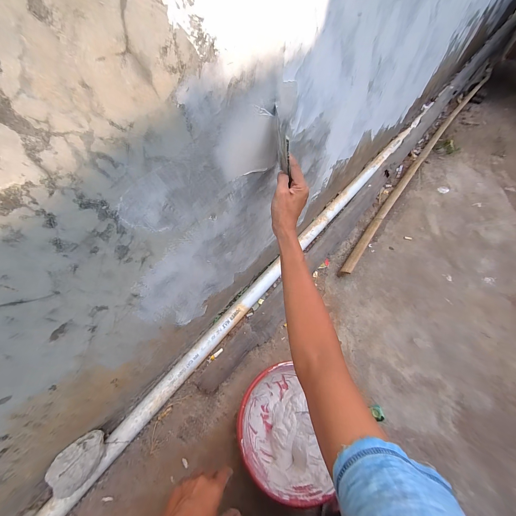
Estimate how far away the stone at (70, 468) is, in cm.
49.4
